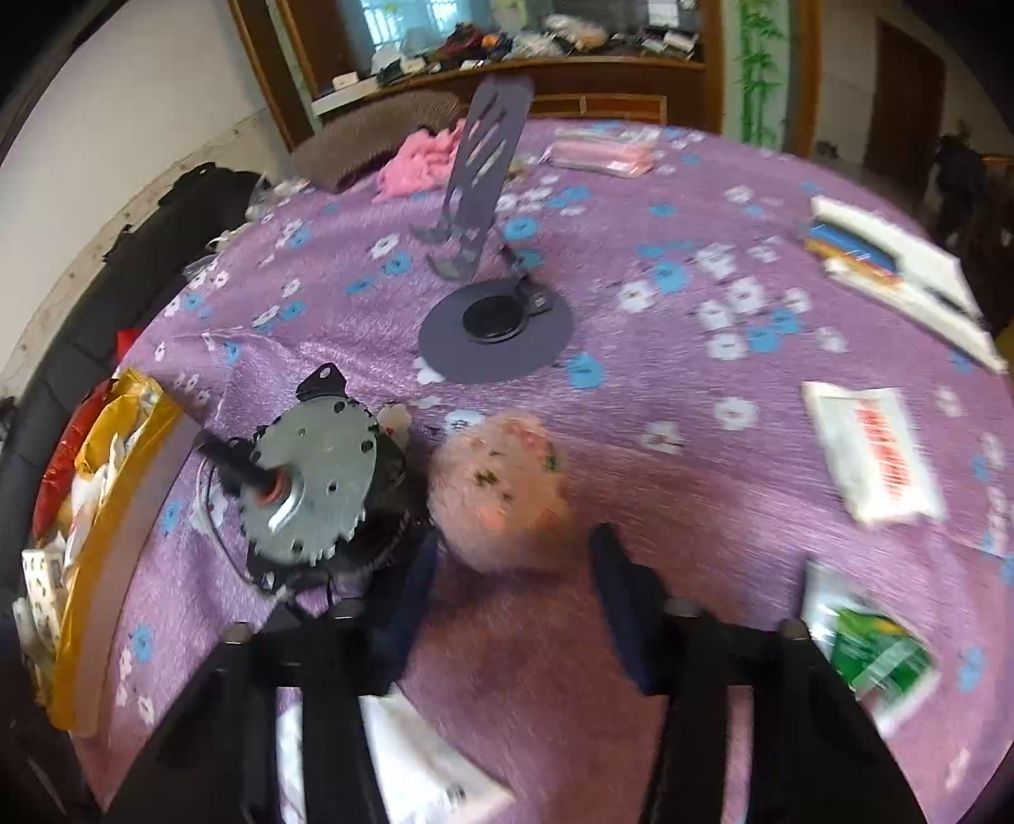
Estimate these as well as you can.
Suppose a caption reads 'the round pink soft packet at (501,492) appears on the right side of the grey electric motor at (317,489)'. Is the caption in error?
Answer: No
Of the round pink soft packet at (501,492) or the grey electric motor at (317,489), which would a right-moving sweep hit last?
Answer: The round pink soft packet
